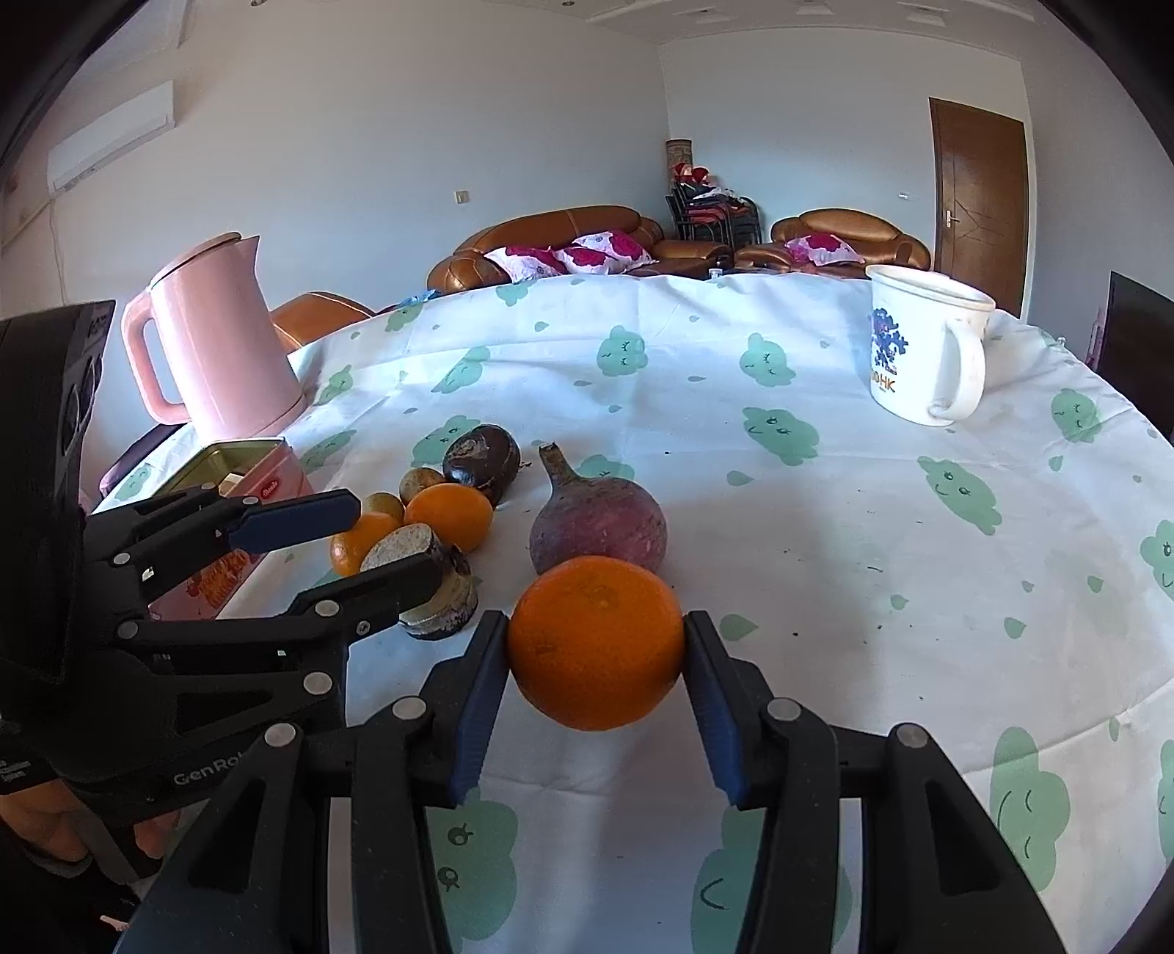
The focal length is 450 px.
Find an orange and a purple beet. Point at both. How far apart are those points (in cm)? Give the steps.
Orange: pixel (596, 630), depth ≈ 10.0 cm
Purple beet: pixel (588, 514), depth ≈ 14.7 cm
Gap across the image ≈ 2.6 cm
Depth gap = 14.7 - 10.0 = 4.7 cm
Straight-line distance = sqrt(gap across the image^2 + depth gap^2) = sqrt(2.6^2 + 4.7^2) = 5.4 cm
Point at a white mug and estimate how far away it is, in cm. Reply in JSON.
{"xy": [919, 310], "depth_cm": 20.1}
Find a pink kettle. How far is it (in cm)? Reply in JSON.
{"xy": [238, 385], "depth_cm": 33.7}
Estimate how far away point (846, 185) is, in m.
2.626
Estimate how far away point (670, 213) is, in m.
3.609
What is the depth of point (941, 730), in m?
0.102
